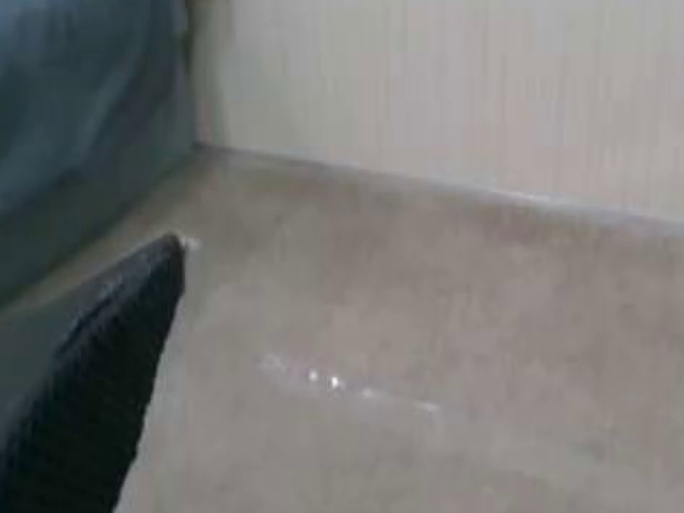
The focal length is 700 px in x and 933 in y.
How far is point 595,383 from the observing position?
80.2 centimetres

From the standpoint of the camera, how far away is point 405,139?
1.194 m

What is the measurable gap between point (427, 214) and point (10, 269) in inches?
23.30

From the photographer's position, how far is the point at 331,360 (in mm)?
877

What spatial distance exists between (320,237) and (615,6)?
502mm

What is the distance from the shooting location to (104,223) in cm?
116.0

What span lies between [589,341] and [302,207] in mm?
500

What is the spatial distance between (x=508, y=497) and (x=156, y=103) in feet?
2.559

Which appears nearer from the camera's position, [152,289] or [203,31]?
[152,289]

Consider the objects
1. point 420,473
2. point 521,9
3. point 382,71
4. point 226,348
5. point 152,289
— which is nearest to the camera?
point 152,289

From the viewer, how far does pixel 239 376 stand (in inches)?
34.23

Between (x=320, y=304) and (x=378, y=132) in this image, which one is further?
(x=378, y=132)

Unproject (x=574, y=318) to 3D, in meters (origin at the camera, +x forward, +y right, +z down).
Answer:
(0.896, 0.304, 0.062)

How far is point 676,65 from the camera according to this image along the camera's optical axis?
962 millimetres

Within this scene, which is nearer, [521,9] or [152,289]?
[152,289]

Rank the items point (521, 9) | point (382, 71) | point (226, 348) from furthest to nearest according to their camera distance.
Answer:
point (382, 71), point (521, 9), point (226, 348)

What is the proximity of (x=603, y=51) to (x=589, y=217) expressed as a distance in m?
0.200

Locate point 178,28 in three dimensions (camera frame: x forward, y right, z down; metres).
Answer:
(1.232, -0.269, -0.287)

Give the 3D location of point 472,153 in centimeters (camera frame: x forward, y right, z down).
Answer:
(115.0, 21.6, -12.6)

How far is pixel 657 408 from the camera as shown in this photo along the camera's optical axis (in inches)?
30.05

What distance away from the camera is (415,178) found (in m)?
1.213

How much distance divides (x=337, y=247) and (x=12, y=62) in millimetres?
455

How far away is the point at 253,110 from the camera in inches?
51.24
